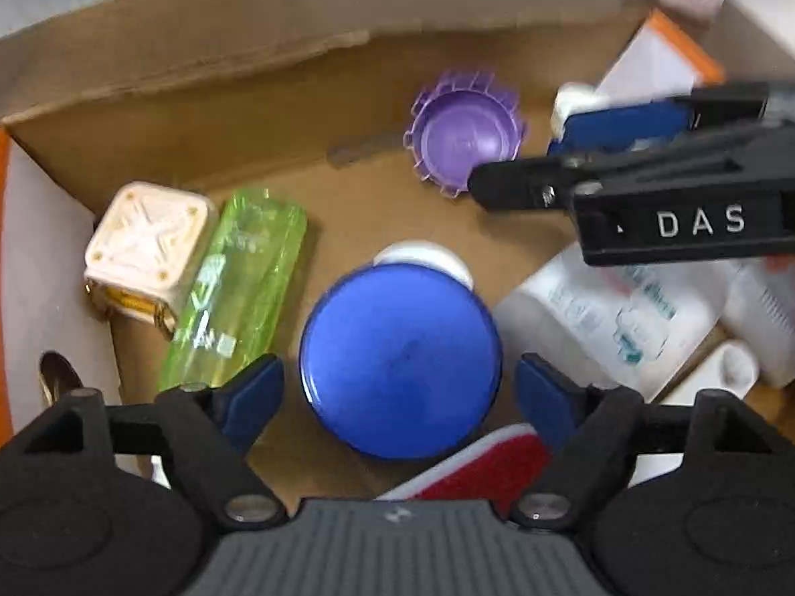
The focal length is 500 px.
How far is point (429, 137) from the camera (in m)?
0.23
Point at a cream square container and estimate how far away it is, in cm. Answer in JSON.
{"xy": [148, 248], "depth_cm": 15.4}
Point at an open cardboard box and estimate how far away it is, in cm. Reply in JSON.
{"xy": [189, 87], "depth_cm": 16.5}
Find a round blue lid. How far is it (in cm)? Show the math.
Location: (399, 362)
Endpoints: (346, 275), (459, 444)
Span in pixels = sqrt((459 - 346)**2 + (444 - 275)**2) = 203 px
Actual span ~ 6.7 cm
Distance = focal length * actual span / span in pixels = 500 * 6.7 / 203 = 16.5 cm
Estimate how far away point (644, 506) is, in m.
0.06
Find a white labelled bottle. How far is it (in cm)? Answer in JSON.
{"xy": [603, 320], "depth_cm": 15.4}
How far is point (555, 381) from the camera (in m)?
0.12
